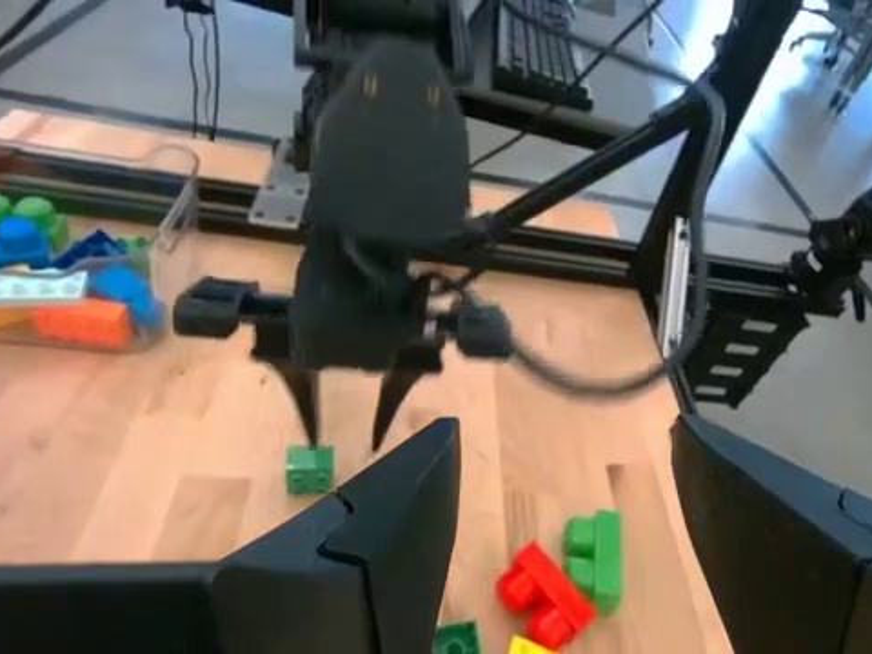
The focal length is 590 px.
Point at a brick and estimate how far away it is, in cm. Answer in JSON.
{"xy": [307, 475], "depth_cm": 41.9}
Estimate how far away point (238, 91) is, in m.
2.509
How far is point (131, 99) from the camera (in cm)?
226.1
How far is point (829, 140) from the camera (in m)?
3.709
